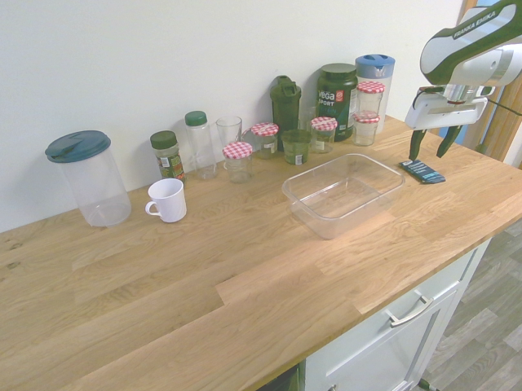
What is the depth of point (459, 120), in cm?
76.9
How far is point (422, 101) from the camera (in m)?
0.71
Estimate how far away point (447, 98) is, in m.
0.72
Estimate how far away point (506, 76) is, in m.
0.58
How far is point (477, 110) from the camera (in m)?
0.76
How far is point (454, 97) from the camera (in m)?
0.70
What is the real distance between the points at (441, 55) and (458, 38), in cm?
4.0
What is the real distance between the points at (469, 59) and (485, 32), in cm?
5.6
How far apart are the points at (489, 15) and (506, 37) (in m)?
0.05
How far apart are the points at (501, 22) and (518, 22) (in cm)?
2.9
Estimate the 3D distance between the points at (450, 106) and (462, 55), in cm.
23.4
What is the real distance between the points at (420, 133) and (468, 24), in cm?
29.0
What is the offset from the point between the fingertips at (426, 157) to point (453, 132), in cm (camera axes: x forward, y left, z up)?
-4.5, -4.4, 5.8
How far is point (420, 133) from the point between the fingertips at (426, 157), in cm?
10.4
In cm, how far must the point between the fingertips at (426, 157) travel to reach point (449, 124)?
10.5
